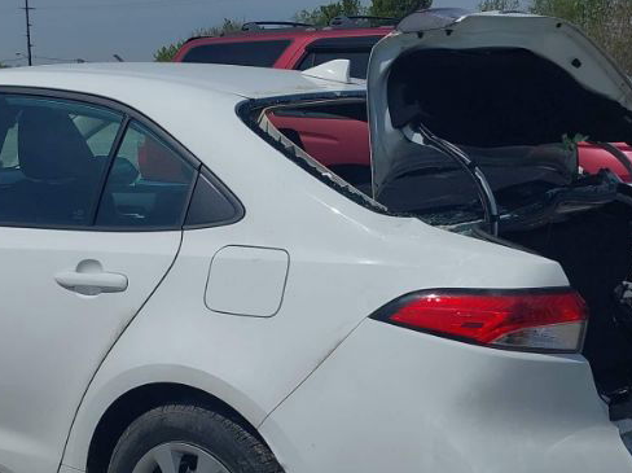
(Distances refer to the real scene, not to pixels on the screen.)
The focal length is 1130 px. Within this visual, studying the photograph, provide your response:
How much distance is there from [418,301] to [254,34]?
261 inches

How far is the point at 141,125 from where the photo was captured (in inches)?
138

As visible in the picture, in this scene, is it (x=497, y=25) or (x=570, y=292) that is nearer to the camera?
(x=570, y=292)

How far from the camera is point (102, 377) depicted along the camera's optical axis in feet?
10.6

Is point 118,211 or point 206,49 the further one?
point 206,49

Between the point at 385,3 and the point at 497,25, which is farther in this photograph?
the point at 385,3

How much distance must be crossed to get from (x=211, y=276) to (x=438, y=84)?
3.41ft

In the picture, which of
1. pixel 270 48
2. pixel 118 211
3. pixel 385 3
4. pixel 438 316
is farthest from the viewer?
pixel 385 3

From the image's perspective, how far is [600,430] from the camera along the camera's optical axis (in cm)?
292

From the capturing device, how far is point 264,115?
3472 millimetres

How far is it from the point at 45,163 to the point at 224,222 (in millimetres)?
868

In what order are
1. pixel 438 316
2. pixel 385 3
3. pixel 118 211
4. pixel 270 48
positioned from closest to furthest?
pixel 438 316 < pixel 118 211 < pixel 270 48 < pixel 385 3

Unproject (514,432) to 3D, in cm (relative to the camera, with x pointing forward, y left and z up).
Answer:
(278, -49, -48)

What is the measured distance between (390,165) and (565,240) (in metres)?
0.88

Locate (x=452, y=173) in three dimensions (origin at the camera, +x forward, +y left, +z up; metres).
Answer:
(3.57, -0.42, 0.19)

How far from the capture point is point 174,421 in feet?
10.1

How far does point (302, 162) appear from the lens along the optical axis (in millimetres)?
3231

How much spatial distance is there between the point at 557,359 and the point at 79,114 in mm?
1753

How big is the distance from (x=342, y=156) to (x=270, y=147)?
3.64 ft

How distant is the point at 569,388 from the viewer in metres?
2.88

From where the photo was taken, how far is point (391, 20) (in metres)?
8.91

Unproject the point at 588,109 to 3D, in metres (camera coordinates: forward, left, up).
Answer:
(4.01, -0.93, 0.43)

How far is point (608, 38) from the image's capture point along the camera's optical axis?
58.8m
